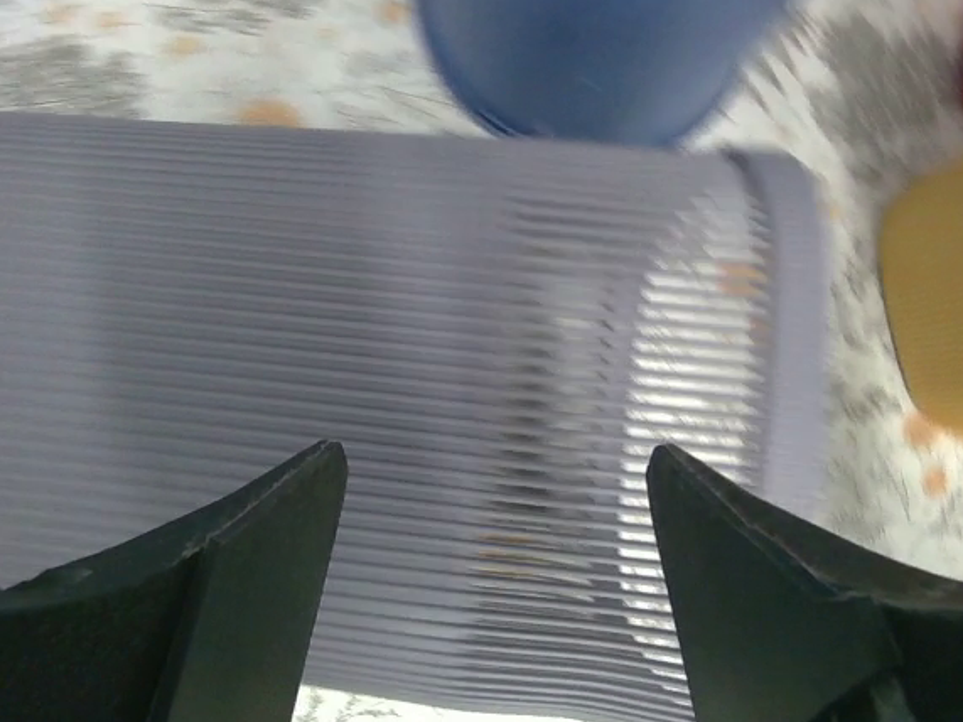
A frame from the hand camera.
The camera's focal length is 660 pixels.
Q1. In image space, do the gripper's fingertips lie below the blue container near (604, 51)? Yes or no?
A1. yes

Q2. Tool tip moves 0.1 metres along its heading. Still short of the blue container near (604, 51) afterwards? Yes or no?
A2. yes

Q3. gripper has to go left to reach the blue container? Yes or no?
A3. no

